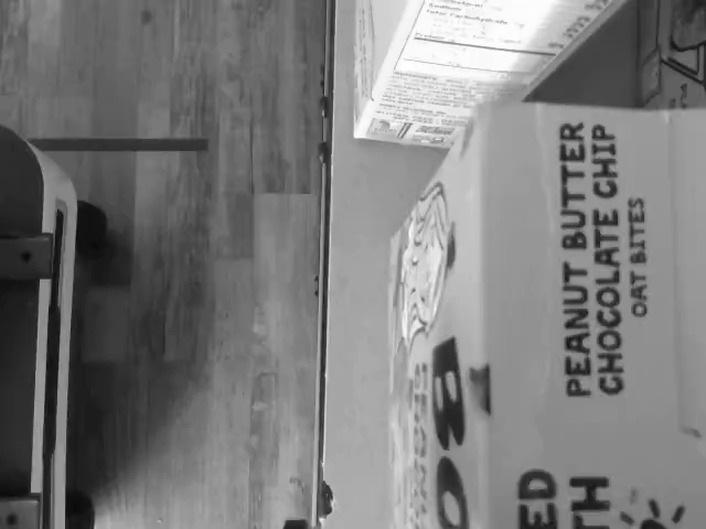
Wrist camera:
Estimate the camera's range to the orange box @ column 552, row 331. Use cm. 11.3
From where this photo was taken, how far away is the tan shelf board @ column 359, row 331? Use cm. 25.8
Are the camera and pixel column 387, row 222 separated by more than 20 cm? Yes.
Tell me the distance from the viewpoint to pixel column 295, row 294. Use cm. 97.0
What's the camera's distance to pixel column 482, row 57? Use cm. 18.5
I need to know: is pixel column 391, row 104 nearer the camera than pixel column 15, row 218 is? Yes.
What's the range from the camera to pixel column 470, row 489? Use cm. 11.4
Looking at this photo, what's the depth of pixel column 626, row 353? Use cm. 11.3
